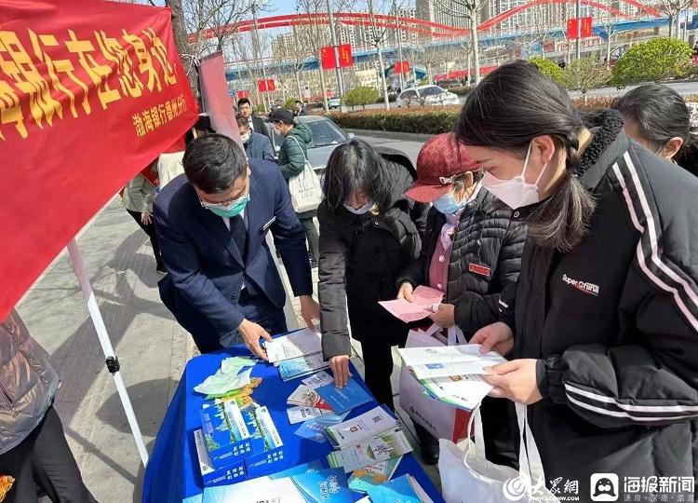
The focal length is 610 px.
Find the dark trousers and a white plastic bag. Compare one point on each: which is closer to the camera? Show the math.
Dark trousers: at (378, 362), depth ≈ 224.6 cm
White plastic bag: at (424, 403), depth ≈ 180.3 cm
Compare the depths: 180.3 < 224.6
Answer: white plastic bag
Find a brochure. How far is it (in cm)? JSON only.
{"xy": [448, 360], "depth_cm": 134.7}
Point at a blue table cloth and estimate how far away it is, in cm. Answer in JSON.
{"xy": [184, 419], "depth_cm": 171.5}
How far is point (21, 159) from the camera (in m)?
1.393
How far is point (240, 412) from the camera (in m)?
1.678
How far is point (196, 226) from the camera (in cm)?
198.1
